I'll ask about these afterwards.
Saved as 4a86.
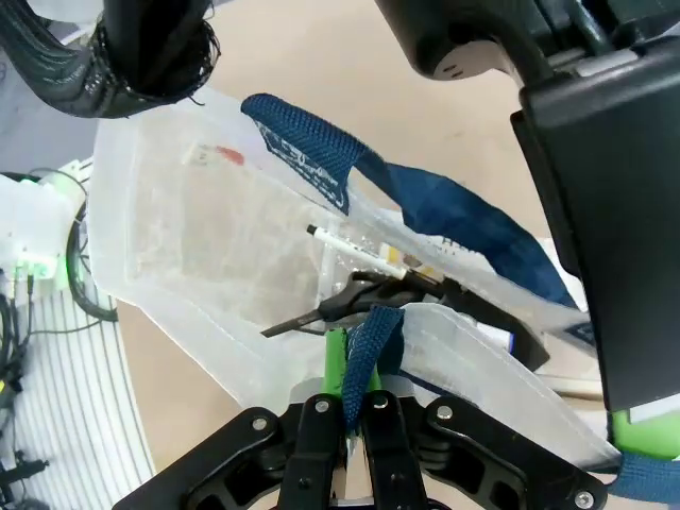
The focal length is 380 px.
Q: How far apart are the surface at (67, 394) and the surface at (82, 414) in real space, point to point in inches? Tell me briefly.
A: Best guess: 1.9 inches.
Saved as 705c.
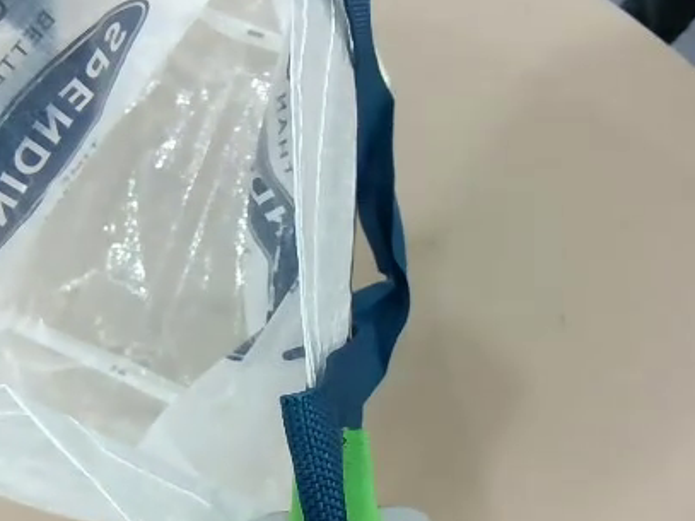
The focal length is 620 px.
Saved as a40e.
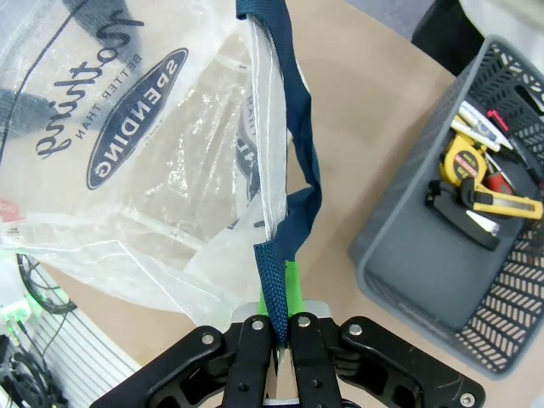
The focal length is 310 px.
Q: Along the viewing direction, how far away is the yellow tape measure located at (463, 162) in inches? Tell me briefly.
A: Close to 12.2 inches.
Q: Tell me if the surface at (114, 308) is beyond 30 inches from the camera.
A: no
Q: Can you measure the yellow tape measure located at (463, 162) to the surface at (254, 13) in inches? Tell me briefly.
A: Best guess: 12.5 inches.
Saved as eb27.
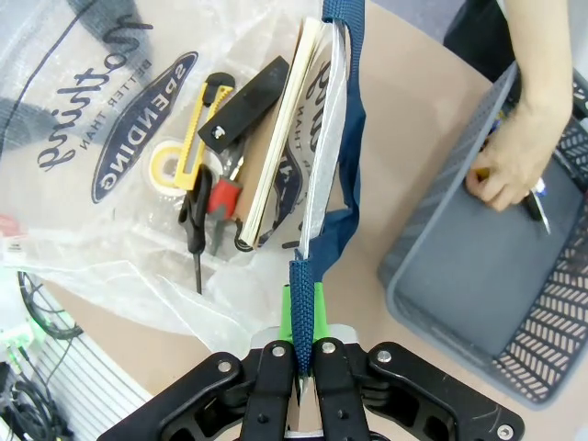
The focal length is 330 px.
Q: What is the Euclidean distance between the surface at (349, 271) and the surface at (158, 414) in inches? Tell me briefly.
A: About 12.4 inches, straight-line.
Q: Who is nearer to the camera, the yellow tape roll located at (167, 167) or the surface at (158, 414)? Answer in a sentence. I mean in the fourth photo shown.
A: It looks like the surface at (158, 414) is nearer.
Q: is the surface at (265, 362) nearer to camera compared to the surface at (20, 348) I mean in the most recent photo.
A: yes
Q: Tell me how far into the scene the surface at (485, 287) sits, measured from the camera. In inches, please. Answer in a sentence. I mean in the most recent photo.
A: I'd say 14.0 inches.
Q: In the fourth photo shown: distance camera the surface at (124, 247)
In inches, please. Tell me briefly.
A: 15.2 inches from the camera.
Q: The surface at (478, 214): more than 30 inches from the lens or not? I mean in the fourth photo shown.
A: no
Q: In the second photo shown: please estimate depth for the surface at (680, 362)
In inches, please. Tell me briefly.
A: Approximately 13.6 inches.
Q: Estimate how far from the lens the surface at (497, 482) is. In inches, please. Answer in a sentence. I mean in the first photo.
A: Its depth is about 3.2 inches.
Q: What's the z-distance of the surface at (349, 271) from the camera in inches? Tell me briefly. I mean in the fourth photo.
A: Roughly 14.7 inches.
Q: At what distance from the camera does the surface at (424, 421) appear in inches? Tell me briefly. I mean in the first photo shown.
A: Depth: 3.9 inches.
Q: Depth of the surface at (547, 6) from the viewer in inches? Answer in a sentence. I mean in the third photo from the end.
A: It's about 14.0 inches away.
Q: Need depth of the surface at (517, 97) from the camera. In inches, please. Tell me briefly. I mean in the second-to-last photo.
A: Around 9.9 inches.
